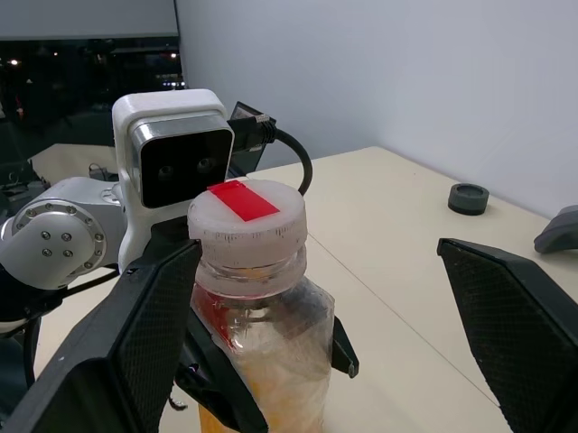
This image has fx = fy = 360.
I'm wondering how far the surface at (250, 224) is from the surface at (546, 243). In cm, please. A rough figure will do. 51 centimetres
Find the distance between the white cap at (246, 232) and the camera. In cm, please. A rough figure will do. 11 centimetres
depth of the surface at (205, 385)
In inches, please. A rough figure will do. 5 inches
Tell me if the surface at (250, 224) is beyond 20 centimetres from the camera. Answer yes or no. no
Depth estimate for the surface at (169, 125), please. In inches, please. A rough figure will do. 6 inches
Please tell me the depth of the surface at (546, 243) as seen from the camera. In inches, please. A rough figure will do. 18 inches
